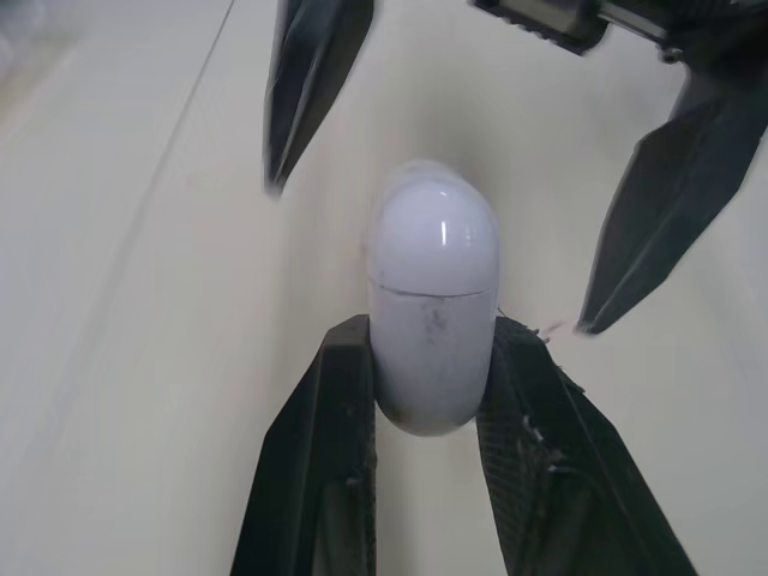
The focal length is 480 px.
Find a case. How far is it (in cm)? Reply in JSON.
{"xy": [430, 300], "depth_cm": 6.9}
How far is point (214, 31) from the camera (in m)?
0.390
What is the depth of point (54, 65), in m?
0.363
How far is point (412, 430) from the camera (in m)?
0.078
